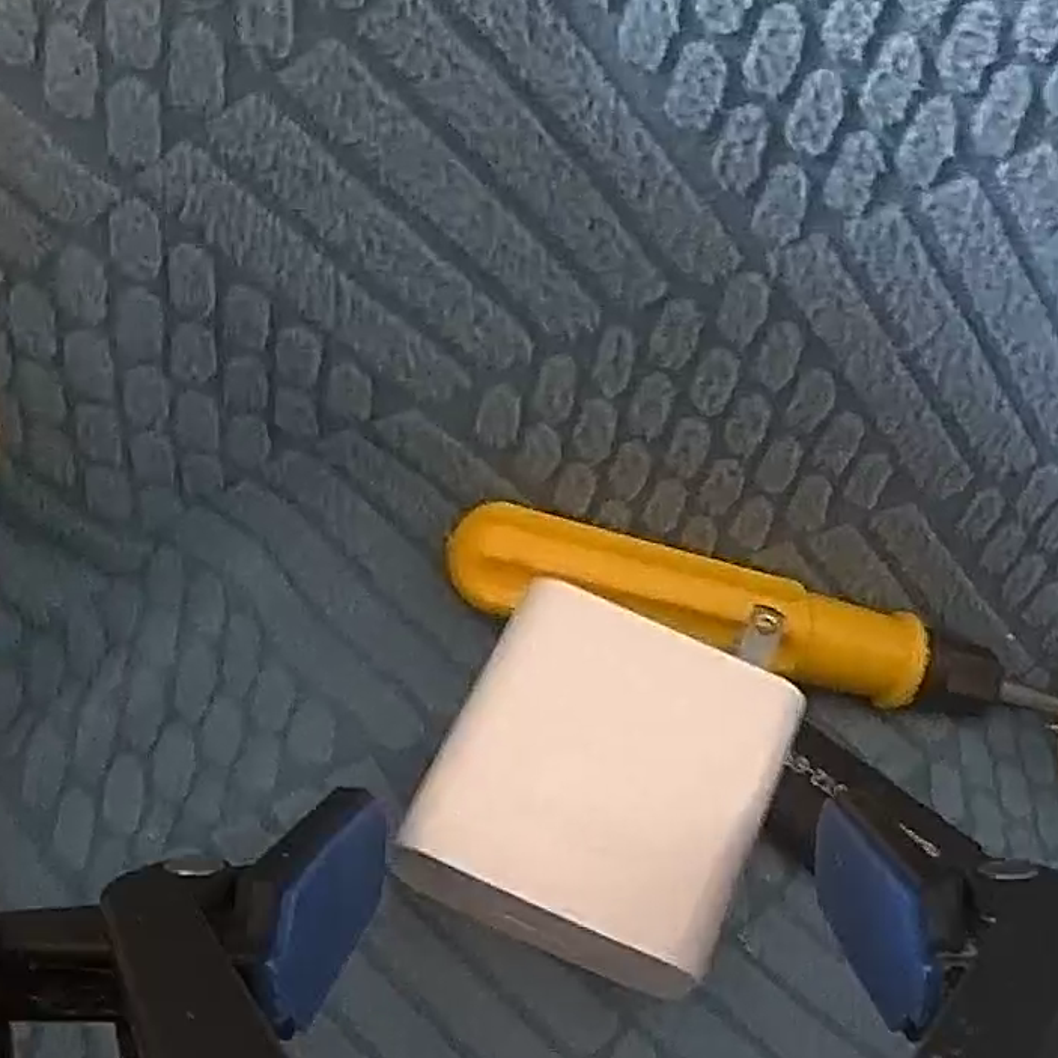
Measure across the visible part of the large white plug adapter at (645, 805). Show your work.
True size ≈ 5.0 cm
Opposite edges: (454, 723), (751, 851)
Size in the image = √((751 − 454)² + (851 − 723)²) = 323 px
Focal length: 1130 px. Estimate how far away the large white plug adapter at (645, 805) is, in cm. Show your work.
Depth = focal length × true size / size in the image = 1130 × 5.0 / 323 = 17.5 cm
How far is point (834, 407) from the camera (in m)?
0.191
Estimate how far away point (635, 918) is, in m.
0.158
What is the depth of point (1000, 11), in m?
0.138
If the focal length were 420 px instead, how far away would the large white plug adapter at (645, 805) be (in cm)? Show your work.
Depth = focal length × true size / size in the image = 420 × 5.0 / 323 = 6.5 cm
